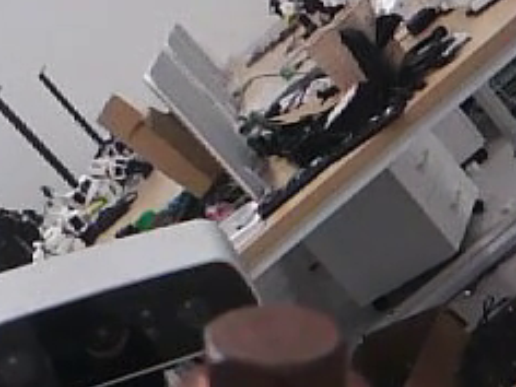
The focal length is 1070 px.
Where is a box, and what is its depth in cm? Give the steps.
Location: (149, 134)
Edges: (110, 100), (214, 181)
Apparent size = sqrt((214 - 110)^2 + (181 - 100)^2) = 132 px
Physical size: about 27.9 cm
Depth = focal length * physical size / apparent size = 1070 * 27.9 / 132 = 226.2 cm
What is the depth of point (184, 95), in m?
2.135
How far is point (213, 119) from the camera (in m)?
2.159
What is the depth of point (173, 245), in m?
0.233
